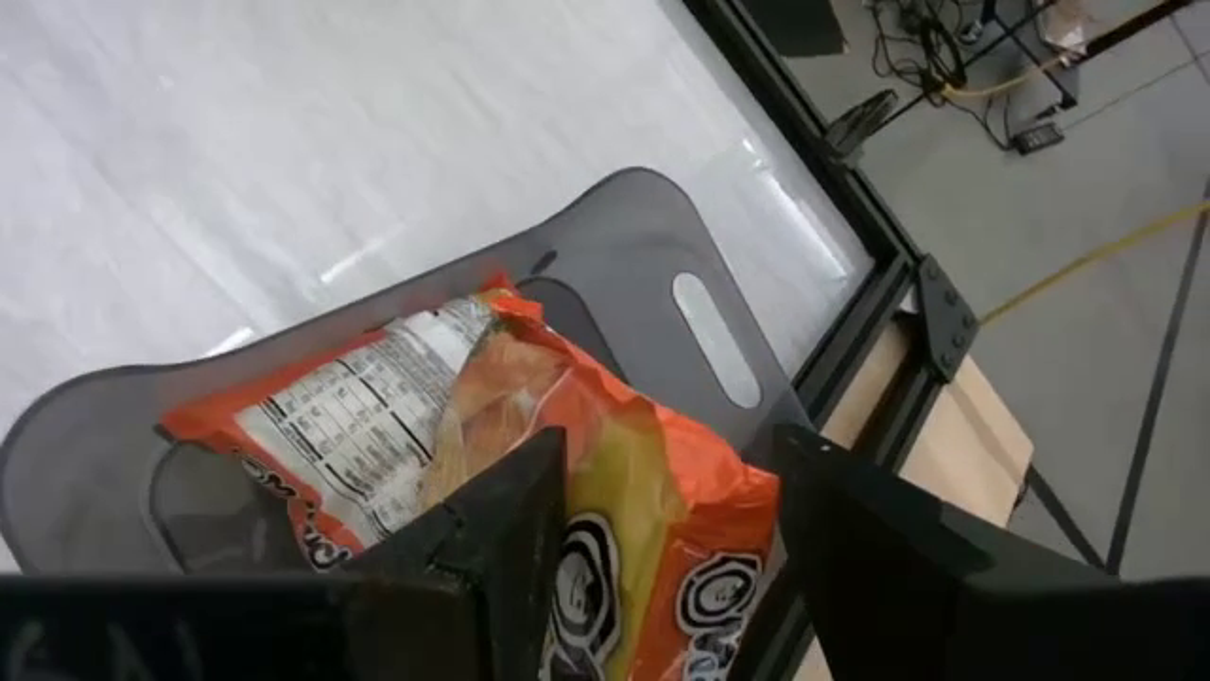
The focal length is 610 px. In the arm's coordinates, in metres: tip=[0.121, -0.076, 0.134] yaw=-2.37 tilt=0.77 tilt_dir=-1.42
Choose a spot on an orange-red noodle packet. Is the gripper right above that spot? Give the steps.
Orange-red noodle packet: at (566, 454)
Where the gripper would land: (449, 473)
Error right in the image: about -0.021 m (measured in the arm's xy plane; from this camera angle, the point appears right of the landing spot)
Error up in the image: about -0.003 m
Image right, in the arm's axes = (cos(yaw), sin(yaw)) = (cos(-2.37), sin(-2.37)) = (-0.717, -0.697)
Image up, in the arm's axes = (-sin(yaw), cos(yaw)) = (0.697, -0.717)
Move = error right * image right + error up * image up = -0.021 * (-0.717, -0.697) + (-0.003) * (0.697, -0.717) = (0.013, 0.017) m
Goal = tip + move = (0.121, -0.076) + (0.013, 0.017) = (0.134, -0.059) m
Length of the move = sqrt(0.013^2 + 0.017^2) = 0.021 m
Lined up (within 0.02 m)? 0.021 >= 0.02, so no
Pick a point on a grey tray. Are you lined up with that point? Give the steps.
Grey tray: at (643, 246)
Where the gripper would land: (449, 473)
Error right in the image: about 0.092 m
Error up in the image: about 0.113 m
Image right, in the arm's axes = (cos(yaw), sin(yaw)) = (cos(-2.37), sin(-2.37)) = (-0.717, -0.697)
Image up, in the arm's axes = (-sin(yaw), cos(yaw)) = (0.697, -0.717)
Move = error right * image right + error up * image up = 0.092 * (-0.717, -0.697) + 0.113 * (0.697, -0.717) = (0.013, -0.145) m
Goal = tip + move = (0.121, -0.076) + (0.013, -0.145) = (0.134, -0.221) m
Length of the move = sqrt(0.013^2 + (-0.145)^2) = 0.146 m
Lined up (within 0.02 m)? 0.146 >= 0.02, so no
